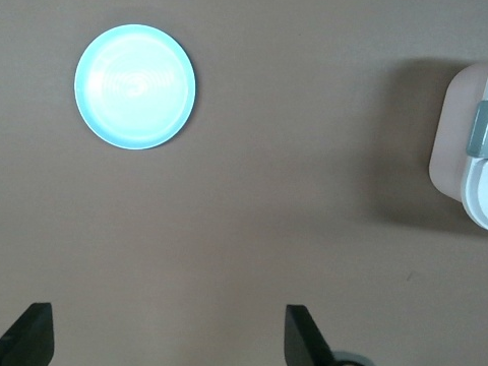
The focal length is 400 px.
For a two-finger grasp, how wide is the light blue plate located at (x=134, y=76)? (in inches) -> The light blue plate located at (x=134, y=76): about 7.2 inches.
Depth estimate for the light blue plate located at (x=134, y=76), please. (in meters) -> Roughly 0.603 meters from the viewpoint.
